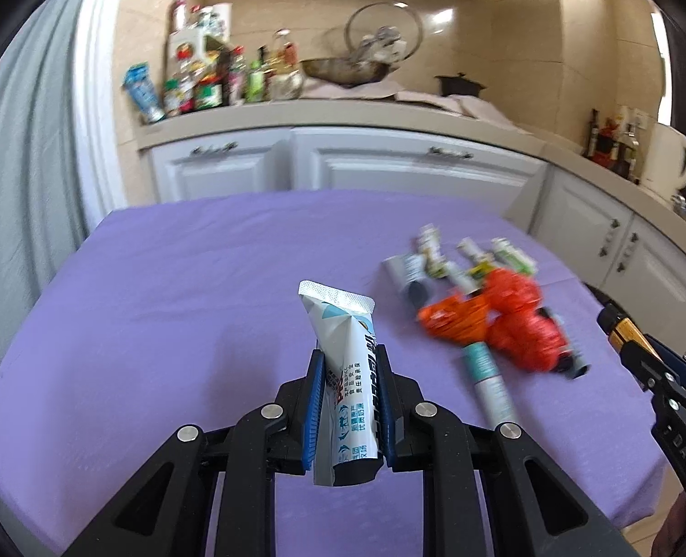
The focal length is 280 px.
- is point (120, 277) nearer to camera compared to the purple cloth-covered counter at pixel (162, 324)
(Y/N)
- N
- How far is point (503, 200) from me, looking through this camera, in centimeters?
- 73.4cm
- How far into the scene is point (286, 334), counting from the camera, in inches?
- 8.5in
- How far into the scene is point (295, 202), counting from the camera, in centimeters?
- 43.7cm
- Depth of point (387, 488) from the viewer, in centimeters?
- 12.2cm
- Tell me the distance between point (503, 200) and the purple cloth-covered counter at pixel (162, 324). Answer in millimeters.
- 884mm
